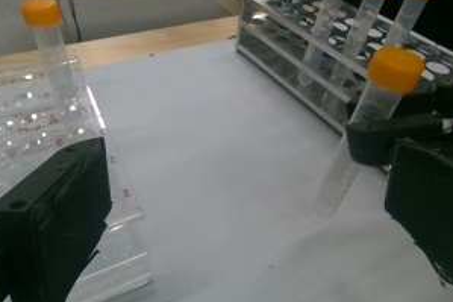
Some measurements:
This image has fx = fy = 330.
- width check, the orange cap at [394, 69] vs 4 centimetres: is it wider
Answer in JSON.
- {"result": false}
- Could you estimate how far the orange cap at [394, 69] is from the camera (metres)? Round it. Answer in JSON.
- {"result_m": 0.13}
